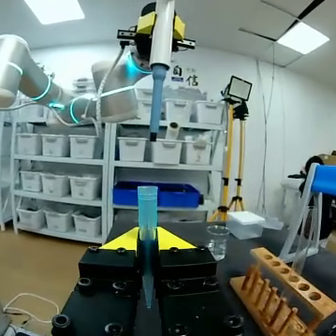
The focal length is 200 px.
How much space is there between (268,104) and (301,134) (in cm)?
81.2

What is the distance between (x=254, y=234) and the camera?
2.052 feet

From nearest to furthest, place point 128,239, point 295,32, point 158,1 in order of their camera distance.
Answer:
point 128,239
point 158,1
point 295,32

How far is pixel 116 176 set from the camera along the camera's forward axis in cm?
241.2

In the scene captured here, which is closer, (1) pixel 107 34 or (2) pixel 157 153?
(2) pixel 157 153

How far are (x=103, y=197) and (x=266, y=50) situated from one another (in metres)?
2.92

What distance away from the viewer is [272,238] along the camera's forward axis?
607 mm

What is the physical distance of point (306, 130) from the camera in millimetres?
2710

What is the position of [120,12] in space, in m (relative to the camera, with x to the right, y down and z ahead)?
(-0.499, -1.765, 1.687)

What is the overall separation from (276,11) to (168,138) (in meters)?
1.91

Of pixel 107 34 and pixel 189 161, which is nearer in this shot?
pixel 189 161

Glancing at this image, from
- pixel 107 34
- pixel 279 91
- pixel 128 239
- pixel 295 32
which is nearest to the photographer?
pixel 128 239

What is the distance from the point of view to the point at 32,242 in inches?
66.52

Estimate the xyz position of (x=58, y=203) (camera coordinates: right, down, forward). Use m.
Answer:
(-1.291, 0.442, 2.071)

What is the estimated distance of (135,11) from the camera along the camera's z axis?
5.531 feet

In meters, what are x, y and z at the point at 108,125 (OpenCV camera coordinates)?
(-0.581, -0.420, 1.835)

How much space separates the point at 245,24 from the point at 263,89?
1.07 meters

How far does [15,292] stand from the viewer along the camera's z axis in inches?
34.87

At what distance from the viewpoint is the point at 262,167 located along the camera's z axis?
2.62 m

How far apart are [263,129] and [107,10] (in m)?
2.58

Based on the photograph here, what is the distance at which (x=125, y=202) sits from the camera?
1876 mm

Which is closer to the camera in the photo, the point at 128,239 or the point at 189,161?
the point at 128,239

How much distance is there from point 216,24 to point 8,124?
9.456ft
